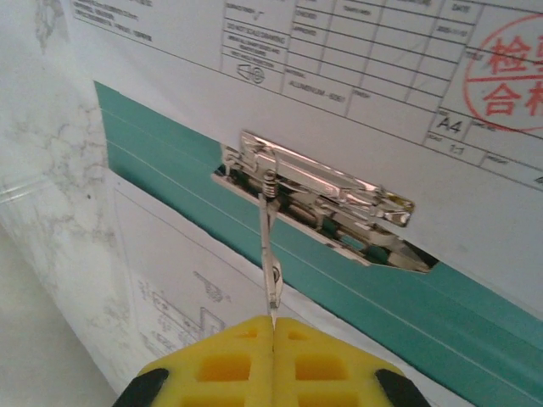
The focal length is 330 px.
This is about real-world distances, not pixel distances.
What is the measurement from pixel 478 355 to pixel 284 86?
114 millimetres

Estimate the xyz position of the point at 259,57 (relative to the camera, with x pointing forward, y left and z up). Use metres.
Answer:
(0.118, 0.004, 0.053)

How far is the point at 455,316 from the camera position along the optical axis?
0.370 ft

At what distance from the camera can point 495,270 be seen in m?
0.098

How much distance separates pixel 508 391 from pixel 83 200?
12.38 inches

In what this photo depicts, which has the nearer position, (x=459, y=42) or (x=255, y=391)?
(x=255, y=391)

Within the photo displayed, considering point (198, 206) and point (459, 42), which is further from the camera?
point (198, 206)

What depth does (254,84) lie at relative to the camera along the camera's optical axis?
12.5 cm

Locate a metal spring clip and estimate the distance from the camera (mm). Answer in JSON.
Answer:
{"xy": [321, 198], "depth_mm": 127}

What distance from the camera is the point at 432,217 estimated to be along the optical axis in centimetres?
10.4

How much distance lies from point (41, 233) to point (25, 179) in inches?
3.82

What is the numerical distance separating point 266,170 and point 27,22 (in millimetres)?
209

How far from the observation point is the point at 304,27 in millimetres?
104

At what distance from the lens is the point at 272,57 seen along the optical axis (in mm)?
115

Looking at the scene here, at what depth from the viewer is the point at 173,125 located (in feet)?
0.545

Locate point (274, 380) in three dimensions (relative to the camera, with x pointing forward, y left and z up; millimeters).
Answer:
(61, -1, -32)

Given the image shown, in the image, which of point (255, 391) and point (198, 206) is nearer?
point (255, 391)

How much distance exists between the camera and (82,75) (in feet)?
0.664
